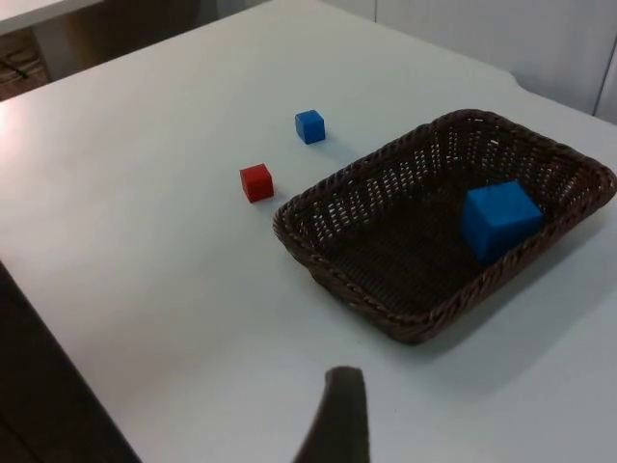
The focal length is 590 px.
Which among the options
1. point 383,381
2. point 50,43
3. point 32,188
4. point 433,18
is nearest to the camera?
point 383,381

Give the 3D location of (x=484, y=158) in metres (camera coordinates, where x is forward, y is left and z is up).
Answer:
(0.646, -0.193, 0.098)

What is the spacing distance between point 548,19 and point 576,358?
0.484 metres

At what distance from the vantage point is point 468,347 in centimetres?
49.7

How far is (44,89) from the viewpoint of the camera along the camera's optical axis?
89.2 cm

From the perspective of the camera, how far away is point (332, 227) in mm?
575

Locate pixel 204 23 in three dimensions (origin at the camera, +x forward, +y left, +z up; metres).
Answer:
(1.458, 0.253, 0.553)

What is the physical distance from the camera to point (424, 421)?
44.9cm

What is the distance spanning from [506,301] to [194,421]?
0.290 metres

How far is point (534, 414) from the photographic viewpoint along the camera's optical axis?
17.67 inches

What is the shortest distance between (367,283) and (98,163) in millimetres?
395

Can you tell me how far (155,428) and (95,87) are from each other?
0.610 m

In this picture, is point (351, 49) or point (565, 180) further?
point (351, 49)

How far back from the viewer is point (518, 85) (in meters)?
0.823

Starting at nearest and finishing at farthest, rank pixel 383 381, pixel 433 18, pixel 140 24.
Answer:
1. pixel 383 381
2. pixel 433 18
3. pixel 140 24

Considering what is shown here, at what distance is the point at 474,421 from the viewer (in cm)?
44.7

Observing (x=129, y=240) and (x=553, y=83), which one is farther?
(x=553, y=83)

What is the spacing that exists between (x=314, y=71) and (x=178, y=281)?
45.4 cm

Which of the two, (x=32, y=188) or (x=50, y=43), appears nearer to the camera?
(x=32, y=188)

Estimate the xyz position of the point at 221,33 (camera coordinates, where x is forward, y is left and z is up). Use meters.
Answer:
(1.013, 0.148, 0.368)

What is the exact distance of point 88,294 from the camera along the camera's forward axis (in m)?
0.569

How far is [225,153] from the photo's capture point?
0.739m

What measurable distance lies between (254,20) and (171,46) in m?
0.160
